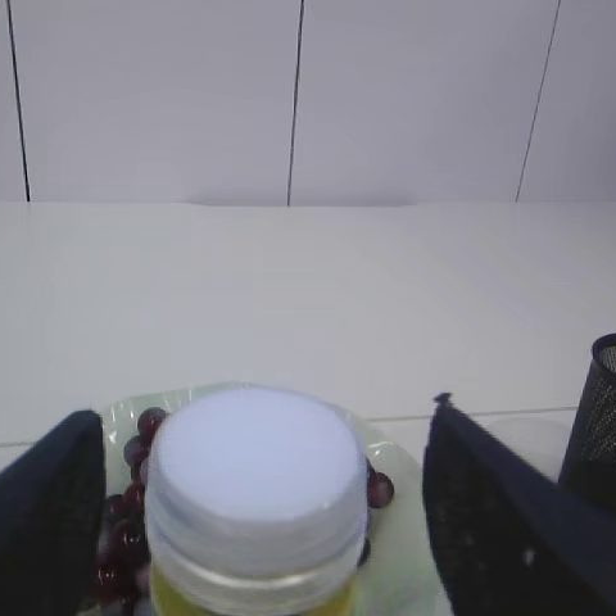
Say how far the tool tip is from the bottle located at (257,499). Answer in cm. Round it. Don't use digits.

Two centimetres.

